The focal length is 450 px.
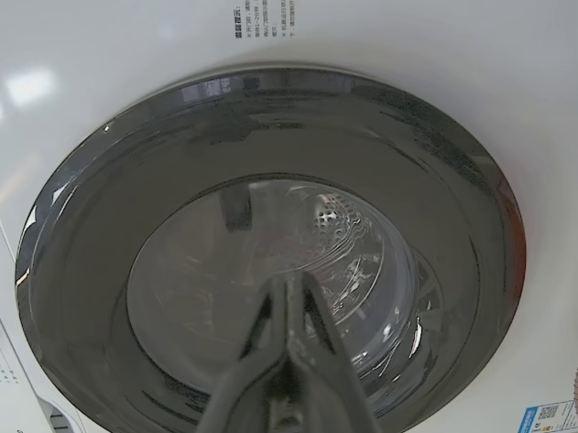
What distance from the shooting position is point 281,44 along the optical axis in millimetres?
341

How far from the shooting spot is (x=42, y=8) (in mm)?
313

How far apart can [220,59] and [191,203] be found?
12.8 cm

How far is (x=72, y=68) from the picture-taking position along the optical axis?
13.22 inches

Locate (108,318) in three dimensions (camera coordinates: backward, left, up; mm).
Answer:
(-426, 173, -98)

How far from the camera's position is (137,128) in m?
0.326

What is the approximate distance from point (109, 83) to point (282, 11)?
14.6cm

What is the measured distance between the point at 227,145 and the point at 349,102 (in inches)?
3.79

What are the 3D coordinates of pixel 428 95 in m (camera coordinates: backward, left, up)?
(-0.361, -0.114, 0.098)

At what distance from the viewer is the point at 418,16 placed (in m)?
0.330

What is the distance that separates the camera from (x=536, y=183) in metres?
0.412

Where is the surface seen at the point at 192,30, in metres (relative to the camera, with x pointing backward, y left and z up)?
(-0.335, 0.073, 0.141)

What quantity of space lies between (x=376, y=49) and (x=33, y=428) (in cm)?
58.2

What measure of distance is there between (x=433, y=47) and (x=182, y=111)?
0.198 m

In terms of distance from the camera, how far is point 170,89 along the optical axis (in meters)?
0.319

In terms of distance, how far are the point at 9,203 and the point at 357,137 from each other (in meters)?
0.306

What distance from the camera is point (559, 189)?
1.367 feet

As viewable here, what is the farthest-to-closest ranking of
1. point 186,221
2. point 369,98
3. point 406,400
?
point 406,400
point 186,221
point 369,98

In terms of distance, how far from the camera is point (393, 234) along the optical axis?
0.420 m

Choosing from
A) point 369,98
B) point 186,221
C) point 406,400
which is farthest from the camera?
point 406,400

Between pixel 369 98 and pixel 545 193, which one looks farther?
pixel 545 193

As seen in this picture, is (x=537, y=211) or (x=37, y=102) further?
(x=537, y=211)

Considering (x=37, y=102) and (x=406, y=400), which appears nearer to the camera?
(x=37, y=102)
